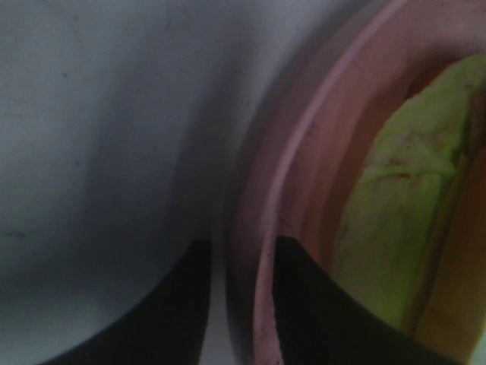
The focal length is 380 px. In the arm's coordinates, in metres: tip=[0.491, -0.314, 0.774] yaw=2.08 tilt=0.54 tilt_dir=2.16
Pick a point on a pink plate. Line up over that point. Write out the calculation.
Pink plate: at (326, 123)
Spot straight below the gripper: (243, 266)
Gap right in the picture ~ 0.033 m
Gap up in the picture ~ 0.042 m
Picture right, in the arm's axes = (cos(yaw), sin(yaw)) = (cos(2.08), sin(2.08)) = (-0.487, 0.873)
Picture up, in the arm's axes = (-sin(yaw), cos(yaw)) = (-0.873, -0.487)
Move = gap right * picture right + gap up * picture up = 0.033 * (-0.487, 0.873) + 0.042 * (-0.873, -0.487) = (-0.053, 0.008) m
Target = tip + move = (0.491, -0.314) + (-0.053, 0.008) = (0.438, -0.306) m
Distance to move = sqrt((-0.053)**2 + 0.008**2) = 0.054 m
Lined up before moving (within 0.02 m)? 0.054 >= 0.02, so no
